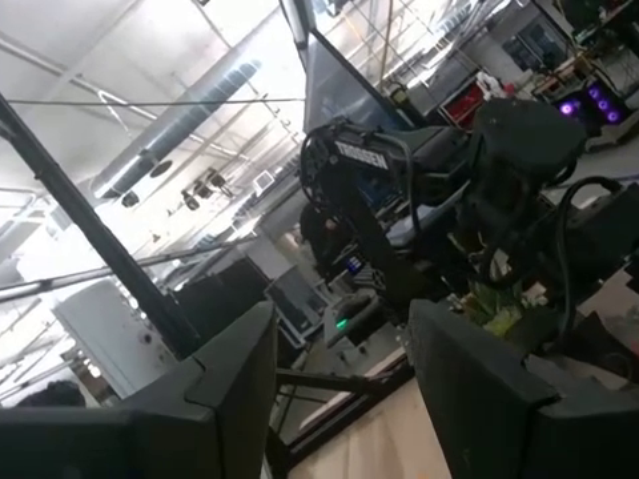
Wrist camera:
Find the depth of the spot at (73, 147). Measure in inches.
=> roughly 132.3 in
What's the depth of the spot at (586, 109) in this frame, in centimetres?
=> roughly 415.3 cm
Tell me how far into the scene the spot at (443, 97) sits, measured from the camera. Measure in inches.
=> roughly 183.4 in
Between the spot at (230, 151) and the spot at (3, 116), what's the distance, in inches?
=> roughly 165.1 in
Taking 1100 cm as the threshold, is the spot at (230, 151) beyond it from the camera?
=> no
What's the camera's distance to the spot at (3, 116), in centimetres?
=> roughly 73.4 cm
